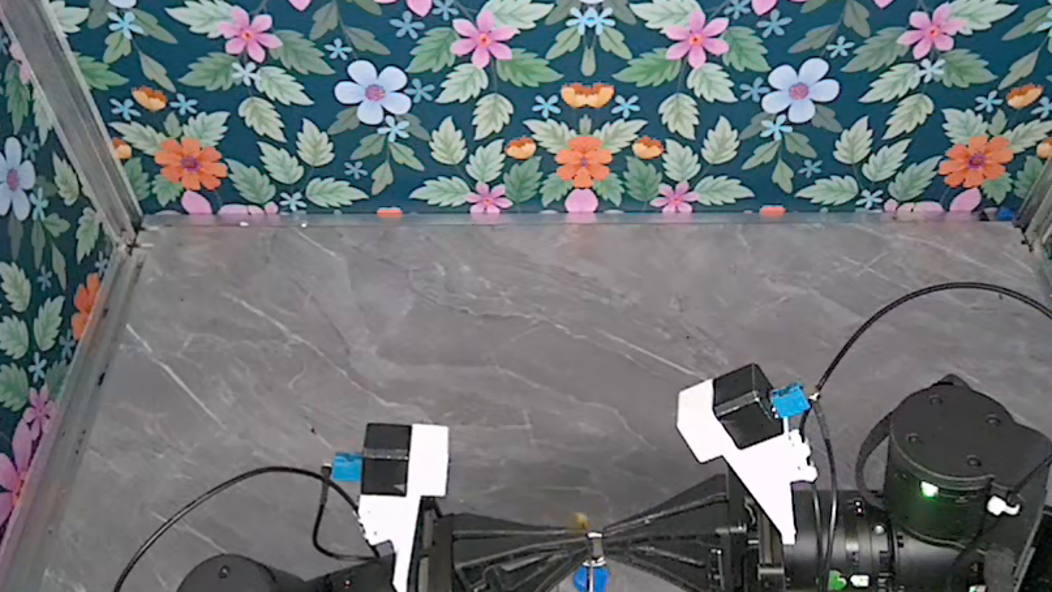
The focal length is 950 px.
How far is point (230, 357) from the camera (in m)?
1.10
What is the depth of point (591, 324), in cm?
112.8
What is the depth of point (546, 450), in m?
1.02
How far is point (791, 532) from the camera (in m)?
0.51
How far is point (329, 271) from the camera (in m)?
1.19
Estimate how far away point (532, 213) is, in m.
1.27
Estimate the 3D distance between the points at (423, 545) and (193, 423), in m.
0.59
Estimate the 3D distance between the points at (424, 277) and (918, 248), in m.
0.62
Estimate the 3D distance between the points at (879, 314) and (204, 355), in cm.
84.7
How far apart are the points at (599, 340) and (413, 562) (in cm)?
60.0
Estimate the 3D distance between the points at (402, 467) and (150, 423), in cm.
64.3
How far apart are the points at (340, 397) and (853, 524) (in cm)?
68.1
